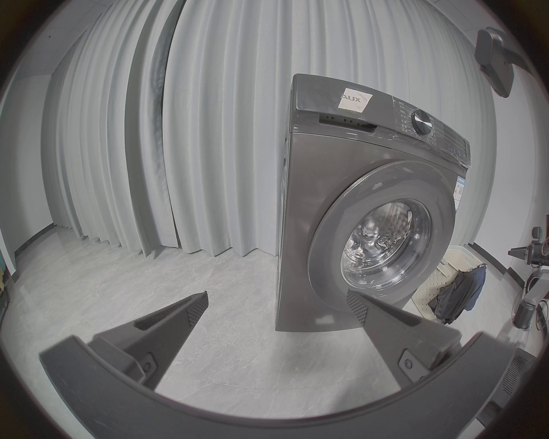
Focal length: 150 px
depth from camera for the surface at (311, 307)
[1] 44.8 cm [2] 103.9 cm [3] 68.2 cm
[1] 44.8 cm
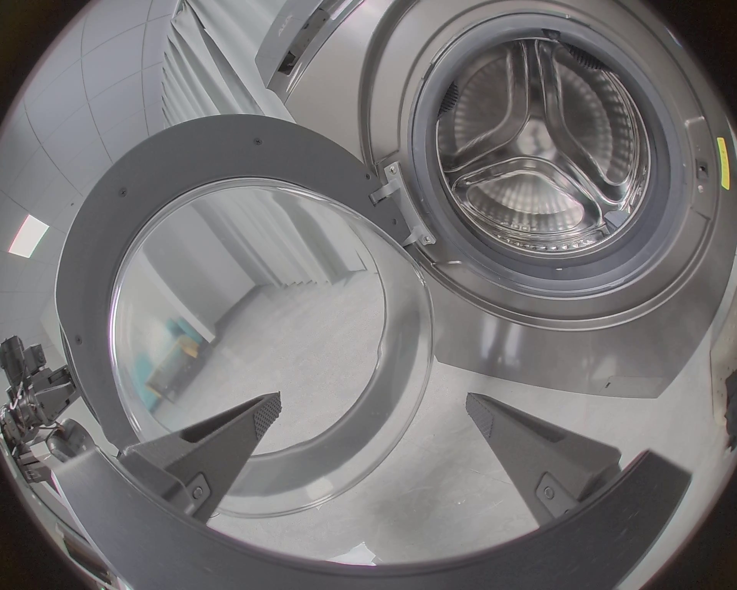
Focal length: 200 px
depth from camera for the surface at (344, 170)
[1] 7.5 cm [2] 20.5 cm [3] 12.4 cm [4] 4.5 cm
[2] 20.5 cm
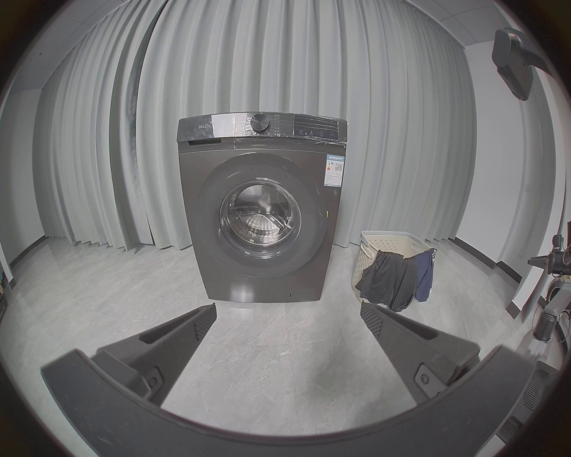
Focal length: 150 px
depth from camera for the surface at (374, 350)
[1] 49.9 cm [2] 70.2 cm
[1] 49.9 cm
